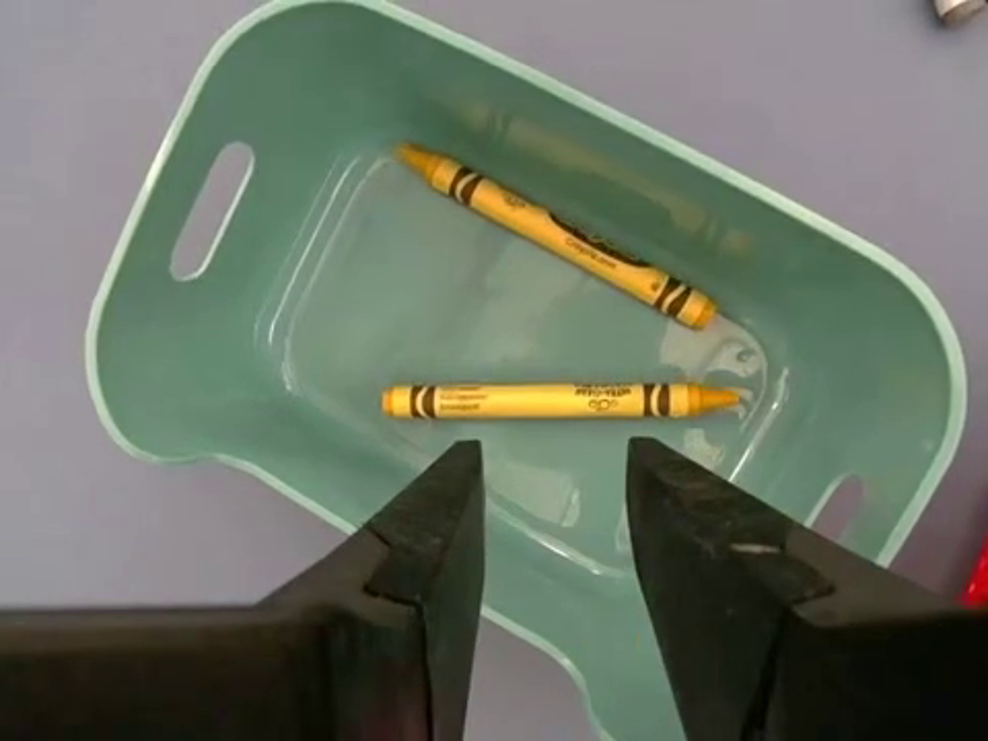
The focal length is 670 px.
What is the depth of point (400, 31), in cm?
12.6
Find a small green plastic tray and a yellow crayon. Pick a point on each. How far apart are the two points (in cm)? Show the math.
Small green plastic tray: at (361, 291), depth ≈ 19.0 cm
Yellow crayon: at (659, 289), depth ≈ 17.0 cm
Difference in the image plane ≈ 7.9 cm
Depth difference = 19.0 - 17.0 = 2.0 cm
Straight-line distance = √(difference in the image plane² + depth difference²) = √(7.9² + 2.0²) = 8.1 cm
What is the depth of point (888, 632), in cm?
4.8
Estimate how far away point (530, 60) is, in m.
0.181
